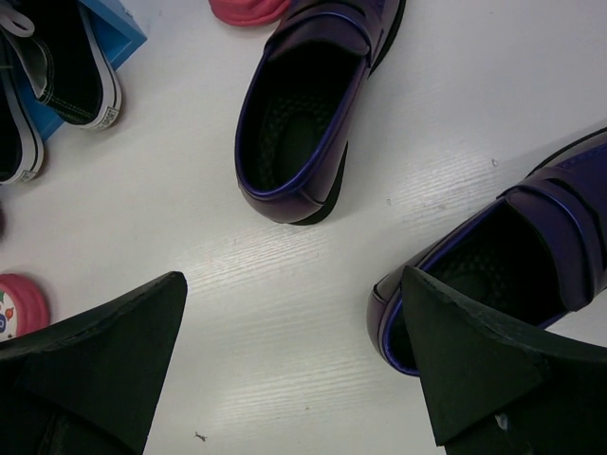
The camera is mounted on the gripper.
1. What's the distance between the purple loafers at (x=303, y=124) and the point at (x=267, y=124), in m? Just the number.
0.030
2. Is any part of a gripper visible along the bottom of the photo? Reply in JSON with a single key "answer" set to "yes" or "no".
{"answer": "yes"}
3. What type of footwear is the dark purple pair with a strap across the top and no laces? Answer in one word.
Loafers
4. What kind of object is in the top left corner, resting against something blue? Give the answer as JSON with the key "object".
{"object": "sneaker"}
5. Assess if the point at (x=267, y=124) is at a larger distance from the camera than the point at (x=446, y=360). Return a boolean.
True
